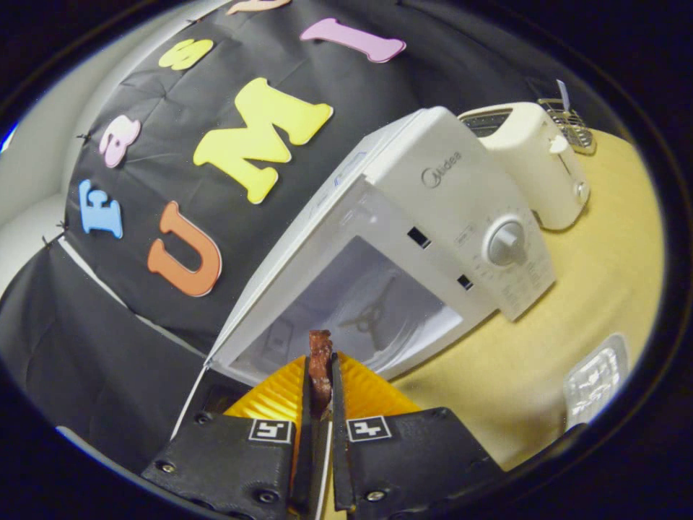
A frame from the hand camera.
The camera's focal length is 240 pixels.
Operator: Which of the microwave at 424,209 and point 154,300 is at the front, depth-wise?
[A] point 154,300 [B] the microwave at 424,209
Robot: B
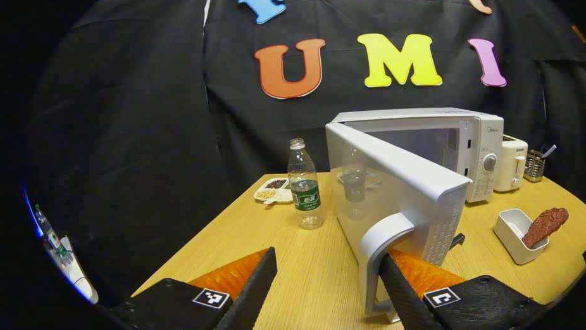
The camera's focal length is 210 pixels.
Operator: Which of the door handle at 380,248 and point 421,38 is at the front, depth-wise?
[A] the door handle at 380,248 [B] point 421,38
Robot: A
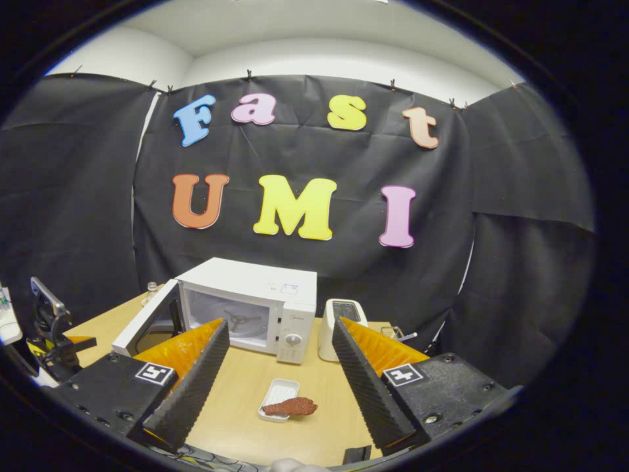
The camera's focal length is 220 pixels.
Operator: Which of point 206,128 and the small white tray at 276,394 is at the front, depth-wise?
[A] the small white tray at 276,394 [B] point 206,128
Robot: A
